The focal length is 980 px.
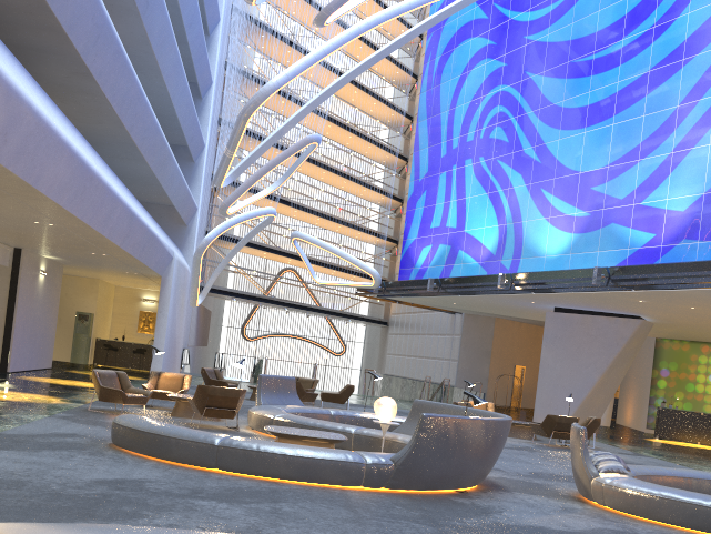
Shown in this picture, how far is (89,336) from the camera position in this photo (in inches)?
1509

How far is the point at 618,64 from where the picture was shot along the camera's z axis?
3048 centimetres

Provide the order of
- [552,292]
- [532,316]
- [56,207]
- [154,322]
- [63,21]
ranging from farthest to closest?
1. [154,322]
2. [532,316]
3. [552,292]
4. [56,207]
5. [63,21]

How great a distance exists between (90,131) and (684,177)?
15912 millimetres

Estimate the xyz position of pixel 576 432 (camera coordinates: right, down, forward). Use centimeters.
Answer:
(294, 221, 1319)

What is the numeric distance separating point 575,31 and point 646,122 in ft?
18.2

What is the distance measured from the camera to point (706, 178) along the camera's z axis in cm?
2620

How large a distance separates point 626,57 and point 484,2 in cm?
1030

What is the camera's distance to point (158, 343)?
105 ft

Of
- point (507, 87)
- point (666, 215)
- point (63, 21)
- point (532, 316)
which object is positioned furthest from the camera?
point (532, 316)

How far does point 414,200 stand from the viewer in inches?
1669

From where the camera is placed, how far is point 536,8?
35453 millimetres

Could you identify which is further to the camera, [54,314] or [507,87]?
[507,87]

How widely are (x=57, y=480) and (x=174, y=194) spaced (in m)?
23.9

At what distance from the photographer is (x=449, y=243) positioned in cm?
3879

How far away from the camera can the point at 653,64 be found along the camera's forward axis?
94.9ft

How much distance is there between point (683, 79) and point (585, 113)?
4.41 meters

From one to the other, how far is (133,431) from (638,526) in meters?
6.13

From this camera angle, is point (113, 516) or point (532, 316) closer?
point (113, 516)

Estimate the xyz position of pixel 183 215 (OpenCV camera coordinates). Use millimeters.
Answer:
(-6503, -1924, 37104)

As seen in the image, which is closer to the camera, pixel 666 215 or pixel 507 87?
pixel 666 215

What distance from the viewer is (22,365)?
91.1 ft

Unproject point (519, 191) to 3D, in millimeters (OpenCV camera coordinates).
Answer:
(5631, -2565, 34576)
